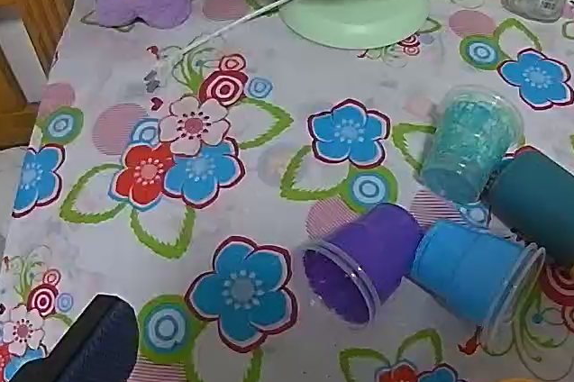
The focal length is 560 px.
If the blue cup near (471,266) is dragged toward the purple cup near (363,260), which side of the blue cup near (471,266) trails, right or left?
right

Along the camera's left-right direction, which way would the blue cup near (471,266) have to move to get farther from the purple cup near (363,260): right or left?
right

